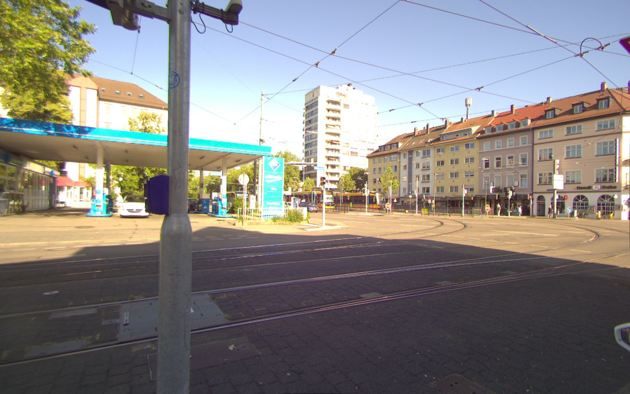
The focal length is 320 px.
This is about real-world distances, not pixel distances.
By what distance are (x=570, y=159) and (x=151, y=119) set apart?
65.5 m

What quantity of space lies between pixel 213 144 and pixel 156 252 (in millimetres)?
15368

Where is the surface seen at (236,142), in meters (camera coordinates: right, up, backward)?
(-5.74, 3.91, -22.97)

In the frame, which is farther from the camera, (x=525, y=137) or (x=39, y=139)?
(x=525, y=137)

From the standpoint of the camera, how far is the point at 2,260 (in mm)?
6910

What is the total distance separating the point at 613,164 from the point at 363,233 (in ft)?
169

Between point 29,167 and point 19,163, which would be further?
point 29,167

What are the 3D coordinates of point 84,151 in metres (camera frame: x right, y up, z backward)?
(-18.34, 3.62, -25.39)

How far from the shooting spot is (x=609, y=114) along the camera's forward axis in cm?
4600

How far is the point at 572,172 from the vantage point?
49896 millimetres

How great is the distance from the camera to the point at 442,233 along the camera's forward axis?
13559mm

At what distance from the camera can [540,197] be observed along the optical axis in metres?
53.7

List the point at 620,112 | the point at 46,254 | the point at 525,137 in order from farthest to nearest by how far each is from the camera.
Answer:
the point at 525,137
the point at 620,112
the point at 46,254

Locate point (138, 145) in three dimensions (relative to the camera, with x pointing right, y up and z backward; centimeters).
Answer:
(-1226, 353, -2219)

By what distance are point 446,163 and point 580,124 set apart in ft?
78.6

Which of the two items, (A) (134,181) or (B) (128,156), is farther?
(A) (134,181)

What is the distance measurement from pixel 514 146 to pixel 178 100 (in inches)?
2625

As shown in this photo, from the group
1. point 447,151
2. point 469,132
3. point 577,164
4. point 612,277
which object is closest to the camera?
point 612,277

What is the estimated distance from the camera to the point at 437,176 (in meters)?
71.4

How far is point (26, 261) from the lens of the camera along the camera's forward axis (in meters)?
6.70

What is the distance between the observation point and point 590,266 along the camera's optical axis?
7.10m

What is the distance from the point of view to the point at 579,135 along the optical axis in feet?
161

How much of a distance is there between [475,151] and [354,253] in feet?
210
